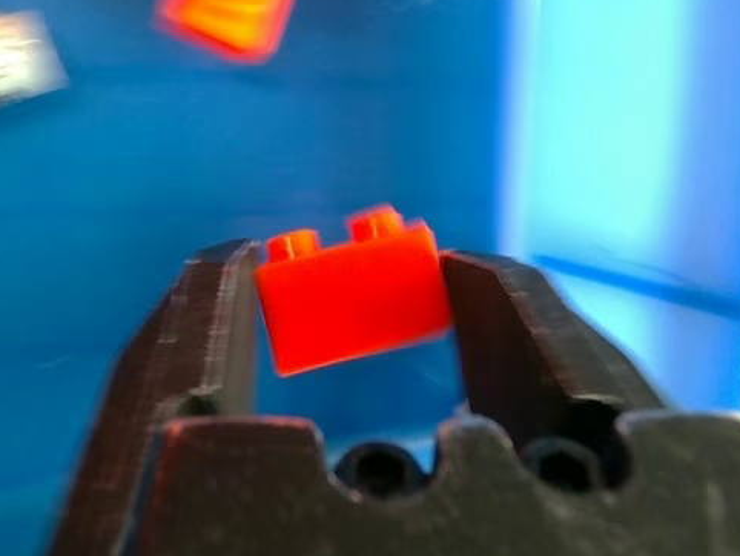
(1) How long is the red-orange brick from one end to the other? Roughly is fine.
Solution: 3 cm
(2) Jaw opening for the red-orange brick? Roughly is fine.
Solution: 2 cm
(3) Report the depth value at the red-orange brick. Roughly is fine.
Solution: 11 cm
